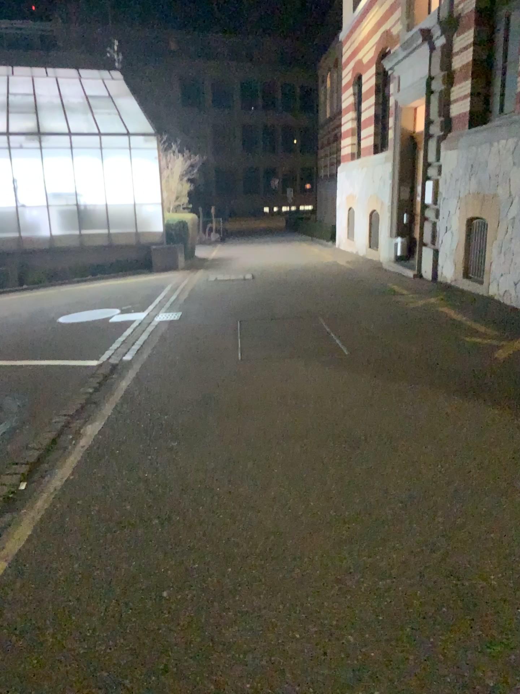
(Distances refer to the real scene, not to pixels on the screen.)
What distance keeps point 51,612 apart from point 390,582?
1351 mm

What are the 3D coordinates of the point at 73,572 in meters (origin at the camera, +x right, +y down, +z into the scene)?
(-0.81, 1.02, 2.52)

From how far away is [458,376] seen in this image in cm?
486

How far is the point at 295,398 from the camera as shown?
4.59 metres

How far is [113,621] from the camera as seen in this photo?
220 cm

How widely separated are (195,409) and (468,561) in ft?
8.16

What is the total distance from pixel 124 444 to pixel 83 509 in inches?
34.1

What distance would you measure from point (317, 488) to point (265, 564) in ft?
2.40

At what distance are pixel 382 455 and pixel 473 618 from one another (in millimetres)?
1440

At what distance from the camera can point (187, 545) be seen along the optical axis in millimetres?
2684

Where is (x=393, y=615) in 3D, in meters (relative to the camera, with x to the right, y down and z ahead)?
(0.50, 1.03, 2.15)

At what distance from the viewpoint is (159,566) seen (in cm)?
253

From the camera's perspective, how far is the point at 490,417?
3.98m

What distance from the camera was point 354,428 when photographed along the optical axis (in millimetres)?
3957

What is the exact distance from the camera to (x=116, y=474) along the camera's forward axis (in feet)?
11.4

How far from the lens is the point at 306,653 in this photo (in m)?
1.99

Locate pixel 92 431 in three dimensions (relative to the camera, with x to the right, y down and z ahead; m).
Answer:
(-1.21, 0.67, 4.20)

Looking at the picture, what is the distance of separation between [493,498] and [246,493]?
1.28 m
